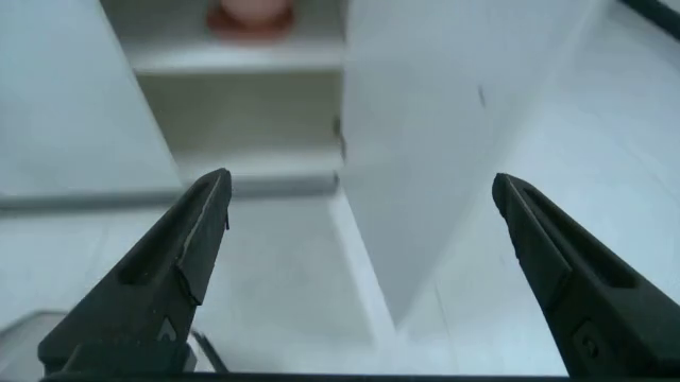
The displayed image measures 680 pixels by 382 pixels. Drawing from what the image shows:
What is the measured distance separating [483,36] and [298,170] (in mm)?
582

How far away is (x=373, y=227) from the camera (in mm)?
625

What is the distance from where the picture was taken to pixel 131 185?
779mm

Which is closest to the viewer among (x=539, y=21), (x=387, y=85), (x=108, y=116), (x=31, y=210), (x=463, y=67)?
(x=539, y=21)

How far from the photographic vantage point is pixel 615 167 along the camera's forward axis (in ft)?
3.51

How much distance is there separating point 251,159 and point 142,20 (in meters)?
0.34

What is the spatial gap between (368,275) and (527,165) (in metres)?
0.63

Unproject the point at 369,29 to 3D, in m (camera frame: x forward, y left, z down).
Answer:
(0.489, -0.041, -0.230)

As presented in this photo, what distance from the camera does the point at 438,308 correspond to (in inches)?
29.63

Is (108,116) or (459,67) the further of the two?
(108,116)

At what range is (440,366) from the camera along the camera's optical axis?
0.68m

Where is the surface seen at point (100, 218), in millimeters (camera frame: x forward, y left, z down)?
(855, 595, 66)

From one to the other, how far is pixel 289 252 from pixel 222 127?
354 millimetres

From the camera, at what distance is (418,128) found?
39.7cm

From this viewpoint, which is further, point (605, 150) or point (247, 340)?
point (605, 150)

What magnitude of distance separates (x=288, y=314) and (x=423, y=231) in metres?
0.41

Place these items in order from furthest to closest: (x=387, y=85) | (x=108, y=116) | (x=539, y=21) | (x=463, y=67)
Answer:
(x=108, y=116) > (x=387, y=85) > (x=463, y=67) > (x=539, y=21)

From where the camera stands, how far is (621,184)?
40.44 inches

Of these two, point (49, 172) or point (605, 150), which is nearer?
point (49, 172)

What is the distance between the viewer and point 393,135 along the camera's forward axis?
47.3 cm

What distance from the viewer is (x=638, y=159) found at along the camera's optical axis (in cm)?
109.5

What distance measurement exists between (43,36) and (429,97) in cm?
56.9

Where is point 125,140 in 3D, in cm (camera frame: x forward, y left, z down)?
(68.2, 42.4, -10.1)
